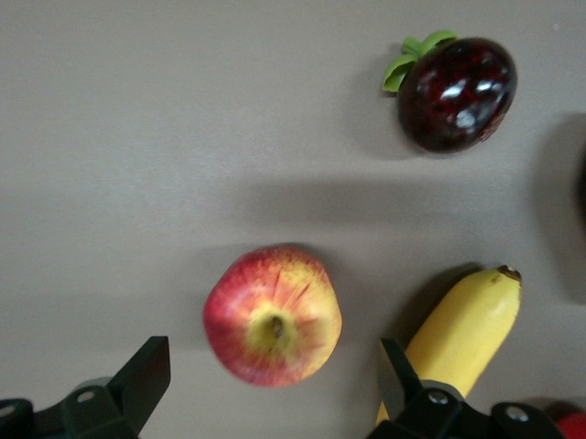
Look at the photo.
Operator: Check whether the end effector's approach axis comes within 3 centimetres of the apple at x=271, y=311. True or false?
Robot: True
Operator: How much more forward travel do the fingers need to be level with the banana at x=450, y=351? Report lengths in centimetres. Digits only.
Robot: 3.8
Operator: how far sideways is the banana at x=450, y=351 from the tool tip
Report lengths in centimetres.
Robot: 10.0 right
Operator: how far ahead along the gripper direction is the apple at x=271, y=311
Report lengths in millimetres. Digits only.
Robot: 14
